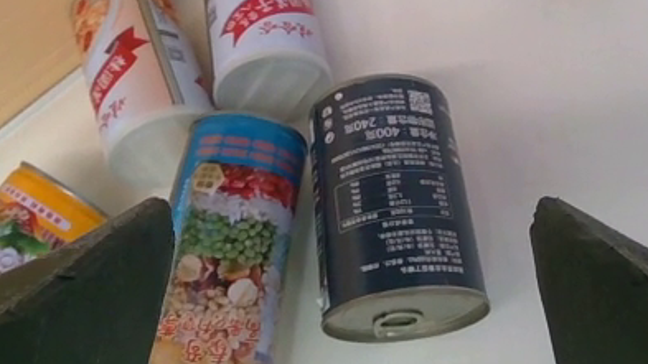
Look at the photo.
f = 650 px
If the dark can seen at (394,231) and the blue can seen at (238,185) exchange spots in this image, where does the dark can seen at (394,231) sit relative to the blue can seen at (238,185), right or left? Answer: left
Placing cropped thumbnails of the blue can seen at (238,185) and the orange can seen at (32,214) side by side in their original left-to-right order, which would be at the left end, the orange can seen at (32,214) or the blue can seen at (238,185)? Answer: the orange can
Is the dark can seen at (394,231) the wrong answer to 'which is more to the right in this image, the dark can seen at (394,231) or the orange can seen at (32,214)?' Answer: no
